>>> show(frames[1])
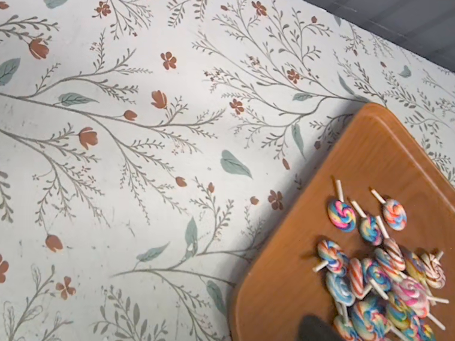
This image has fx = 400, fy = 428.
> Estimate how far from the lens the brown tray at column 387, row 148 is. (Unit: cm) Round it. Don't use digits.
Forty-nine centimetres.
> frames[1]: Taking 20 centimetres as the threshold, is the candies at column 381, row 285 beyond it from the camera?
Yes.
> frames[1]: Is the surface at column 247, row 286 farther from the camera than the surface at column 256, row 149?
No.
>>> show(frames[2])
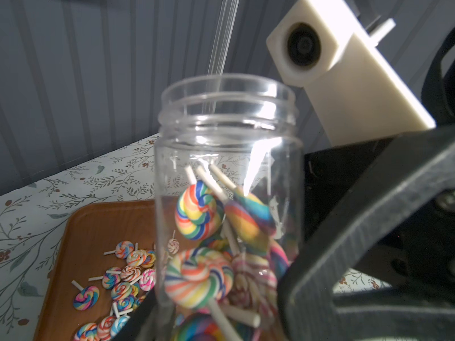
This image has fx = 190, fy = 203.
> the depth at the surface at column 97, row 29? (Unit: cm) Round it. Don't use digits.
Thirty-two centimetres.
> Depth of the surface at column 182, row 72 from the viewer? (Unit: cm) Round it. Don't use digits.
Fifty-five centimetres.
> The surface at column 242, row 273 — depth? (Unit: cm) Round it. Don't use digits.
Six centimetres.
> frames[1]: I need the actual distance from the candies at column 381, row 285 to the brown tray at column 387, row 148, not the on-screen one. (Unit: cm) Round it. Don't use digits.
Fifteen centimetres.
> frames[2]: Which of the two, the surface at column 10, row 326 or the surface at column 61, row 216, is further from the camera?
The surface at column 61, row 216.
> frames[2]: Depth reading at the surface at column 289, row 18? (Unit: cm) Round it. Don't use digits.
Eight centimetres.
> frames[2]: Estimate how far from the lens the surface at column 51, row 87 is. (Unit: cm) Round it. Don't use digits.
Thirty-one centimetres.
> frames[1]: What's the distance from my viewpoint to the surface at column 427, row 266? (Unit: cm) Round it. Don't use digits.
Forty-five centimetres.
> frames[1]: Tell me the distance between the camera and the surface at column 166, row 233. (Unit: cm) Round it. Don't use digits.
Thirty centimetres.
